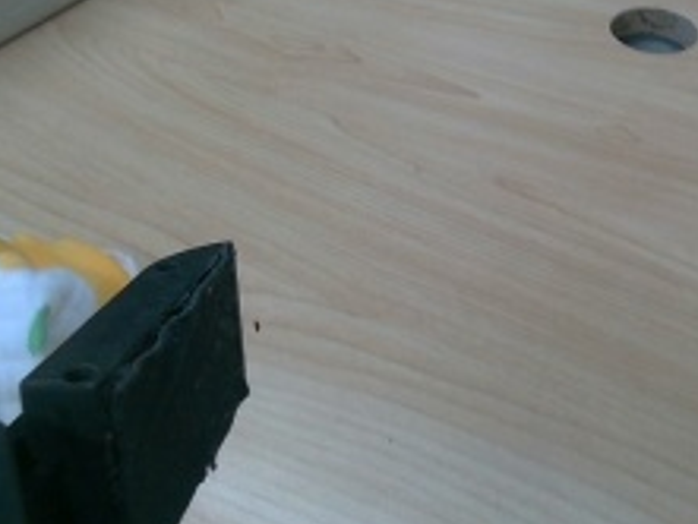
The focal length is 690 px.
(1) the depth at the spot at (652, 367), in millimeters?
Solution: I'd say 230 millimeters.
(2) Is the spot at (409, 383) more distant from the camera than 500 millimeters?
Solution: No
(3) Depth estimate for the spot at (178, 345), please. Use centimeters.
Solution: Its depth is about 7.9 centimeters.
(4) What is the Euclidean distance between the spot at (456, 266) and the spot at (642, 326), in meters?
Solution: Looks like 0.074 meters.
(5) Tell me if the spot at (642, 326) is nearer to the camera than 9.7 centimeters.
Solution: No
